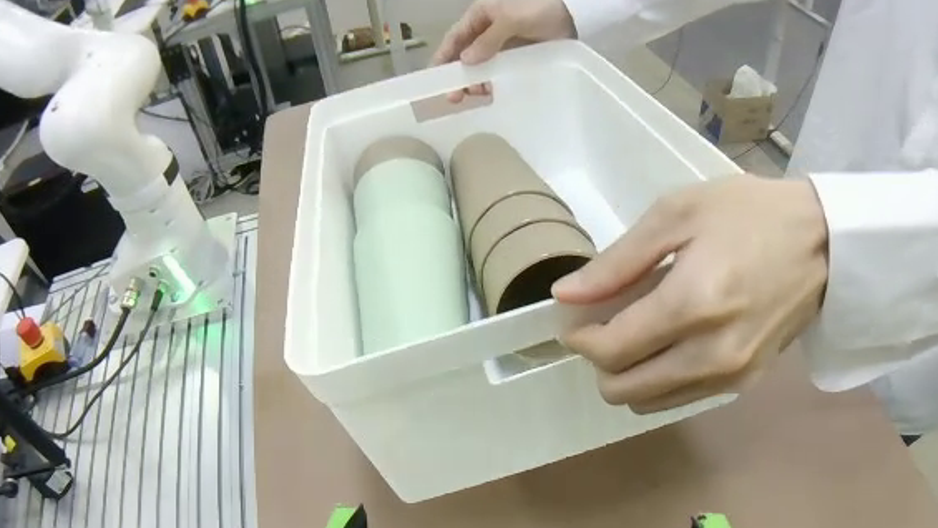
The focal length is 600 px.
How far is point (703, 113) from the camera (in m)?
2.393
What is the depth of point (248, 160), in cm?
248.0
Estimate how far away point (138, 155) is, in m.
0.695
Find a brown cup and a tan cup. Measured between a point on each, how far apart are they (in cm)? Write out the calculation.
Brown cup: at (389, 148), depth ≈ 50.8 cm
Tan cup: at (488, 171), depth ≈ 46.0 cm
Difference across the image ≈ 9.6 cm
Depth difference = 50.8 - 46.0 = 4.8 cm
Distance = √(difference across the image² + depth difference²) = √(9.6² + 4.8²) = 10.7 cm
